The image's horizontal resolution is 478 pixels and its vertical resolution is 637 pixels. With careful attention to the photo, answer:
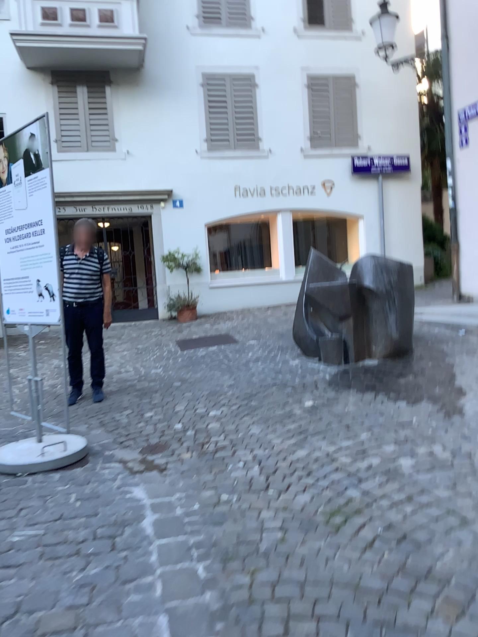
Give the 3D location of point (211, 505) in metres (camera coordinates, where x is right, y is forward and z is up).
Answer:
(-0.14, 2.78, -1.02)

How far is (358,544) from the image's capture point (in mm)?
2270

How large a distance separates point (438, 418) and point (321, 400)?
0.96m

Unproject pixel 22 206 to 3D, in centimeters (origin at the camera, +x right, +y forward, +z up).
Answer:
(-153, 373, 74)

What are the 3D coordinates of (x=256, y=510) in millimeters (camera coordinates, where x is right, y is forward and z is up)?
(93, 2662, -1003)

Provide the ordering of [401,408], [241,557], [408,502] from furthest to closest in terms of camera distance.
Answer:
[401,408] > [408,502] > [241,557]

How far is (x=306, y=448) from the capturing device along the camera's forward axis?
3379 millimetres

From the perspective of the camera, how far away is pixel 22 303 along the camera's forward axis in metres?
3.79

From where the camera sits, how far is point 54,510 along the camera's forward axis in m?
2.82

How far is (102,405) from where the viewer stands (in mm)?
4914

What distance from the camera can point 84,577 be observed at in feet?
7.15

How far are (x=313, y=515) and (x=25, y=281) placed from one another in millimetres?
2588

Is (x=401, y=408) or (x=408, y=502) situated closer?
(x=408, y=502)

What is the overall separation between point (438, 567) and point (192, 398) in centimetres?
303

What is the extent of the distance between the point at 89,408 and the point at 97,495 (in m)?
1.96

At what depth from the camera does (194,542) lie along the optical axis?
2418mm

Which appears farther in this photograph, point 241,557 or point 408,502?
point 408,502

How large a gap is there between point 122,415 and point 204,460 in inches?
55.4

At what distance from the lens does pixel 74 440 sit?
373cm

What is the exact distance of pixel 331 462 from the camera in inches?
123

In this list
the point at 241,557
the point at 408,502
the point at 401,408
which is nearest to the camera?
the point at 241,557

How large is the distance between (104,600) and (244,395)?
2740 millimetres
